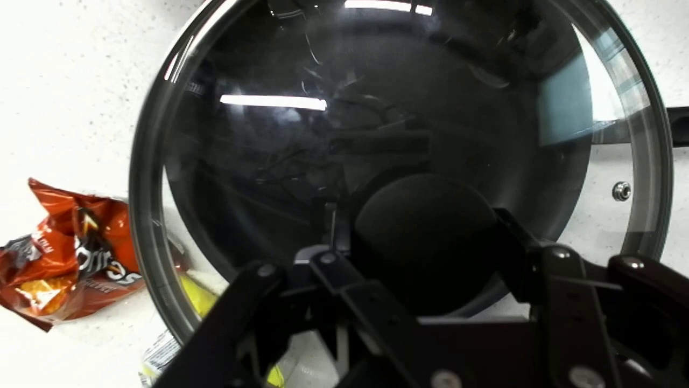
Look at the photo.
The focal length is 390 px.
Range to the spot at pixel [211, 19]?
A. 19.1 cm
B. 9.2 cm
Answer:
A.
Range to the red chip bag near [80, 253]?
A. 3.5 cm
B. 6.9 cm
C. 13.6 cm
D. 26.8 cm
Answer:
D.
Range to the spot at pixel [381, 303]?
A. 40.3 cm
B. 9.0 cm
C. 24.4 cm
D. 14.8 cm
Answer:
B.
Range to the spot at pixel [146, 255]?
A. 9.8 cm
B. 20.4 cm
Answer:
B.
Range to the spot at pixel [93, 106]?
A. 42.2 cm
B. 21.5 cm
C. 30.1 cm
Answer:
C.
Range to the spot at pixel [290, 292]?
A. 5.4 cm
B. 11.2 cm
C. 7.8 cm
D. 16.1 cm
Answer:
B.
